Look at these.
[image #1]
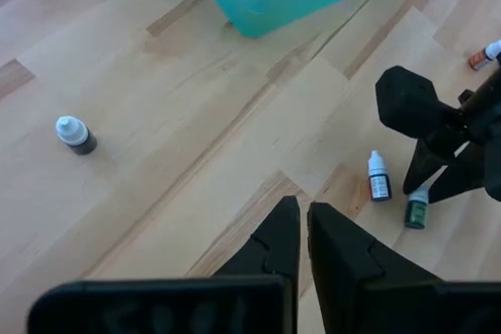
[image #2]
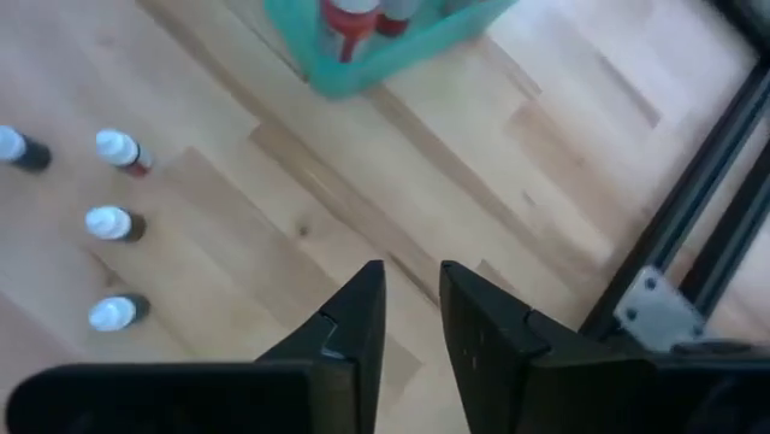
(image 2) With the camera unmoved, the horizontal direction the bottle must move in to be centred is right.
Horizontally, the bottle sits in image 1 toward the left.
